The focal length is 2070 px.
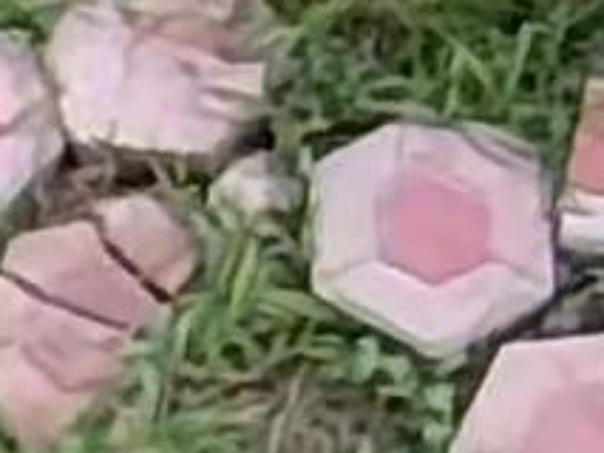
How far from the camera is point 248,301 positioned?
5.550 ft

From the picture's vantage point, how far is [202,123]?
1746mm

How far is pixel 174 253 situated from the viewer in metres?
1.70

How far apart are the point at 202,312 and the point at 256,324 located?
4.5 cm

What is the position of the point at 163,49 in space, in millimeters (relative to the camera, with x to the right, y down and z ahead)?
(-119, -152, 1776)

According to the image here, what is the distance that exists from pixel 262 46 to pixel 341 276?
0.711 ft

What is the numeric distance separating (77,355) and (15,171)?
0.19 m

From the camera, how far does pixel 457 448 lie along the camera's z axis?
5.300 feet

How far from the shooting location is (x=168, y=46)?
1.78 m

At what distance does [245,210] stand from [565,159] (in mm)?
271

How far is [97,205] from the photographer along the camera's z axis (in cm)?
172.9

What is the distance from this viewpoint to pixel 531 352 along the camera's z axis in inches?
65.44

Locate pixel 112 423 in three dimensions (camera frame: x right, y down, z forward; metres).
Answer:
(-0.149, 0.155, 1.639)

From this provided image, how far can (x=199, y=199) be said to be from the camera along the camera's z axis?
5.667 feet

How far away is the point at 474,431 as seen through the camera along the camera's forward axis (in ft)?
5.32

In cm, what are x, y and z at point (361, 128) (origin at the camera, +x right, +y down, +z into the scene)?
(5.0, -8.2, 173.0)

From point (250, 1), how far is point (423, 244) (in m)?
0.27
